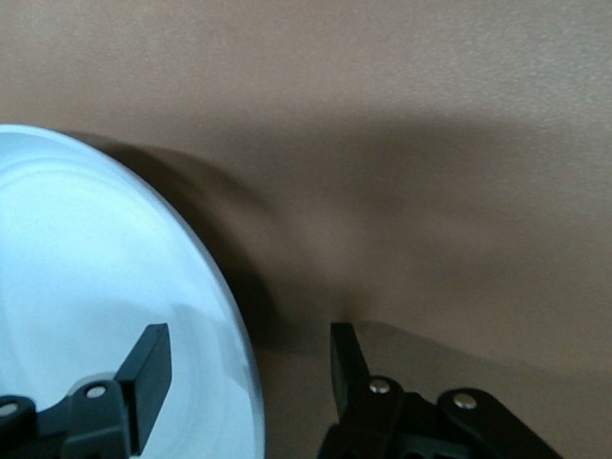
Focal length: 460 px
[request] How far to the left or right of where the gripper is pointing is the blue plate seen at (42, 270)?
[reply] Left: 9.7 cm
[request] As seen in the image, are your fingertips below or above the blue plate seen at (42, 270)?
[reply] Below
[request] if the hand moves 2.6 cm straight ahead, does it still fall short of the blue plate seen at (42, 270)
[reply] Yes
